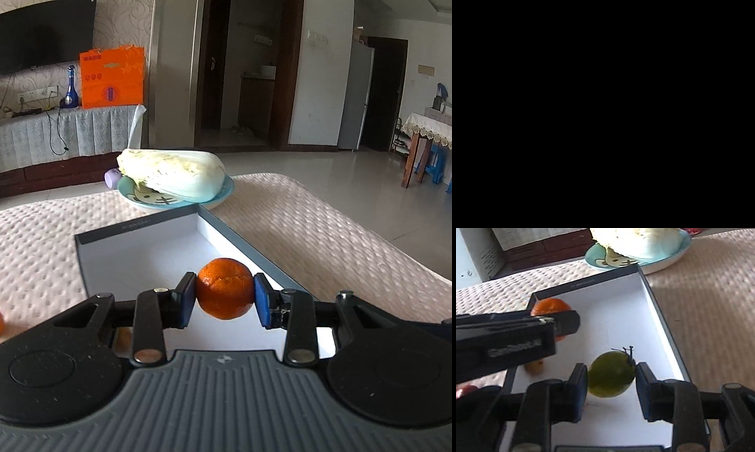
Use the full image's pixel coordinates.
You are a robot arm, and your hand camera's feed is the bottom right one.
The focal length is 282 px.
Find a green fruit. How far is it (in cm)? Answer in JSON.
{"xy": [611, 373], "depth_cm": 14.3}
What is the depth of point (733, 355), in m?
0.276
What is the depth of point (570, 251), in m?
1.949
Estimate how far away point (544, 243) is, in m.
1.943
